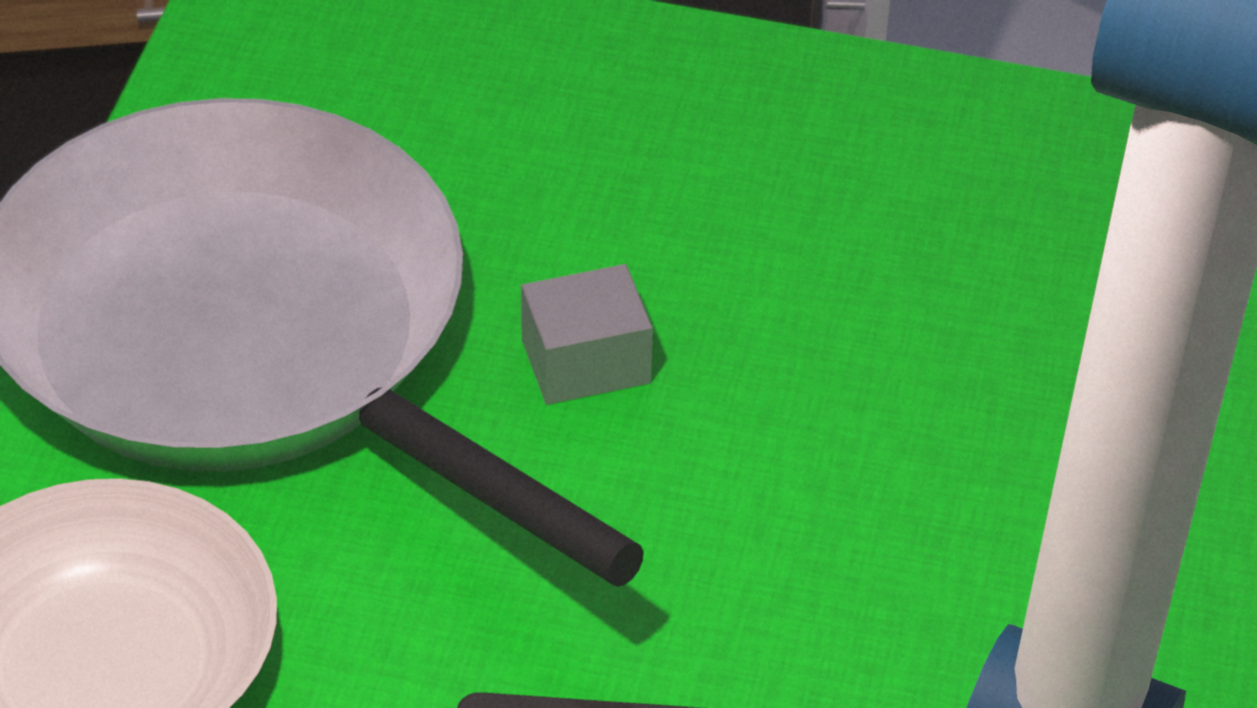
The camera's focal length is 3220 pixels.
depth reading for the block seen at column 586, row 333: 1.56m.
real distance the block seen at column 586, row 333 to the spot at column 210, row 447: 0.19m.
the spot at column 149, row 170 vs the spot at column 44, row 45 farther: The spot at column 44, row 45.
the pan seen at column 250, row 300 range from camera: 1.62m.
